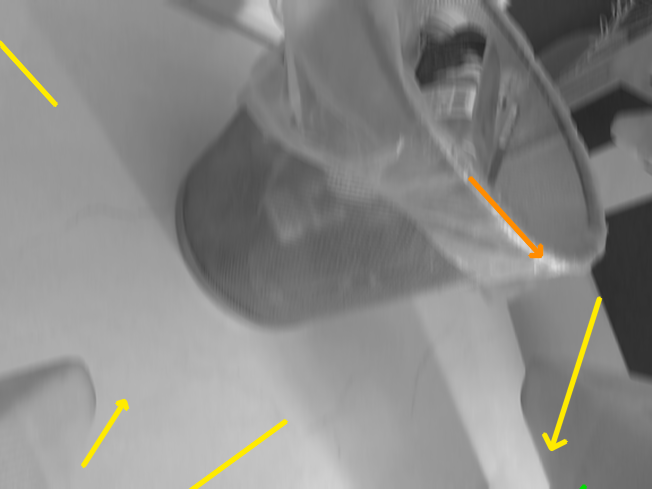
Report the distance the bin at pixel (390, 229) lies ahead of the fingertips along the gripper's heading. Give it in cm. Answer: 16.4
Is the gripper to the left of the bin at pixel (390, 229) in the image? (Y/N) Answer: Y
